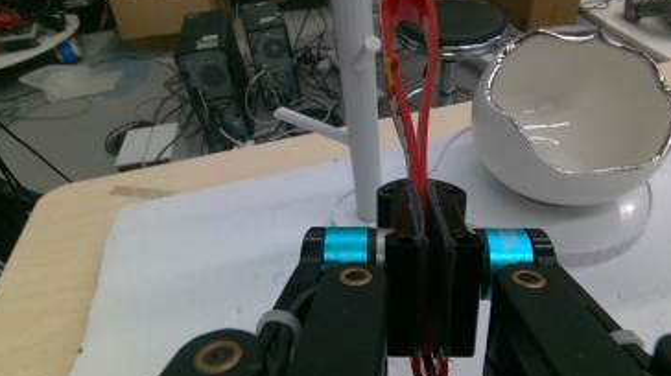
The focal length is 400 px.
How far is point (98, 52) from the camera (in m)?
2.179
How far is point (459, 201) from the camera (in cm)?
9.9
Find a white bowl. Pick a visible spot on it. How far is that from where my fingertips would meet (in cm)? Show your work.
Where the fingertips would meet: pixel (414, 221), depth: about 11.4 cm
White bowl: pixel (579, 111), depth: about 32.8 cm
Forward = object depth - fingertip depth = 32.8 - 11.4 = 21.4 cm
Right of the fingertips: about 15.5 cm
Down from the fingertips: about -7.7 cm
Straight-line distance = sqrt(forward^2 + right^2 + down^2) = sqrt(21.4^2 + 15.5^2 + (-7.7)^2) = 27.5 cm
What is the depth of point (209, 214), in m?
0.331
